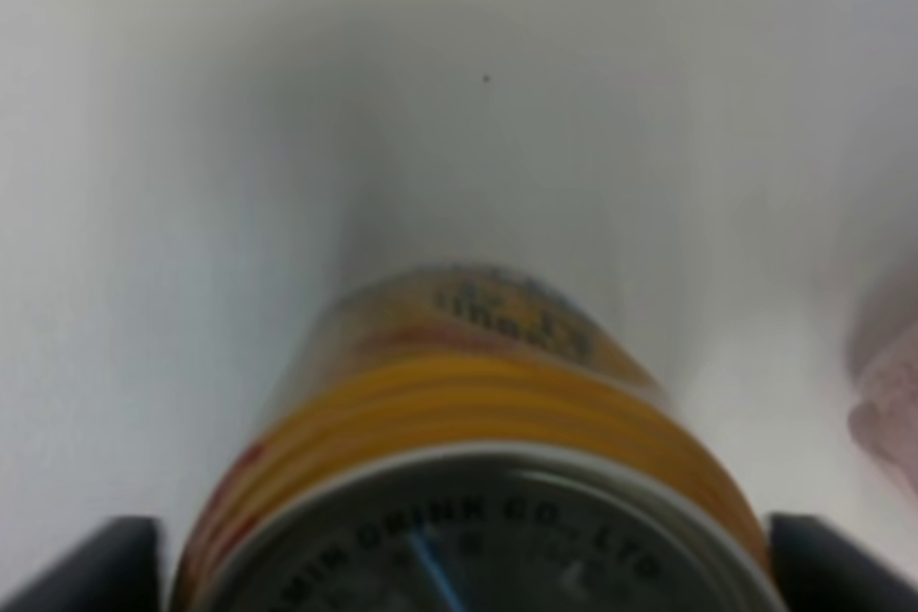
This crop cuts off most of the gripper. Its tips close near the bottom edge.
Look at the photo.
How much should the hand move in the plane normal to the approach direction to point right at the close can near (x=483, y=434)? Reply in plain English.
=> The planar move that aligns the end effector with the close can near (x=483, y=434) is 0mm to the right and 33mm up.
